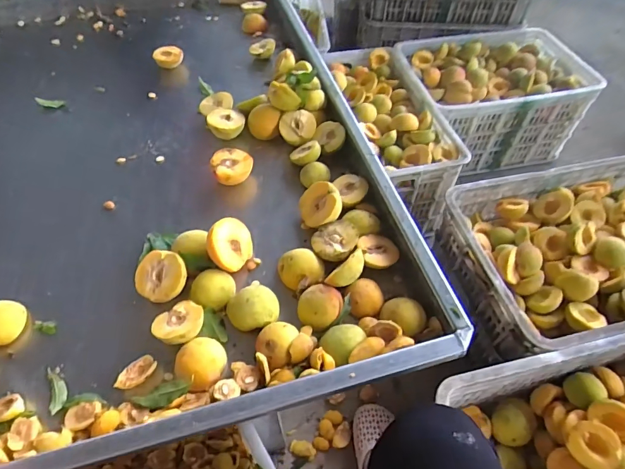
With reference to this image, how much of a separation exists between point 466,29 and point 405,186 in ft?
2.111

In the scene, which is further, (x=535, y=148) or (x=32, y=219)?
(x=535, y=148)

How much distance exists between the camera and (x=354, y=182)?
0.608 metres

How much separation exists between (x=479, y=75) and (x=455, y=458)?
0.977m

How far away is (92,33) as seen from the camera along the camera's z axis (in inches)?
37.99

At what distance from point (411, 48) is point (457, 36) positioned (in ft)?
0.494

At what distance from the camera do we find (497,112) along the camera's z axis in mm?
1033

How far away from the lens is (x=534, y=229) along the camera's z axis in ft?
2.595

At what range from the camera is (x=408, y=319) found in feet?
1.559

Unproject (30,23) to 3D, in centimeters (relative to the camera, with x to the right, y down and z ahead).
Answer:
(-70.4, -52.8, 98.3)

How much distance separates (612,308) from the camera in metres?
0.758

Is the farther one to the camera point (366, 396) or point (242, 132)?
point (366, 396)

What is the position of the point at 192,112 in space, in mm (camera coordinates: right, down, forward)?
(-238, -241, 779)

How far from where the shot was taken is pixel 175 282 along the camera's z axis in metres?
0.503

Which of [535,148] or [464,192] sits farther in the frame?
[535,148]

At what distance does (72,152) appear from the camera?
723 millimetres

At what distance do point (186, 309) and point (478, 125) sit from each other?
0.917 metres

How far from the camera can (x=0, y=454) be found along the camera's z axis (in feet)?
1.288

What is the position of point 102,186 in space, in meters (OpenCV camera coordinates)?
(-0.357, -0.082, 0.669)

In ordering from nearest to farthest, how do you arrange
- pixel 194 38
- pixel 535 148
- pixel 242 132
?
pixel 242 132 < pixel 194 38 < pixel 535 148

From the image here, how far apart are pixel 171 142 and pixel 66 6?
2.097 ft

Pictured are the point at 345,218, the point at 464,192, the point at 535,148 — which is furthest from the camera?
the point at 535,148

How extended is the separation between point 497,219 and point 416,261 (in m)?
0.465
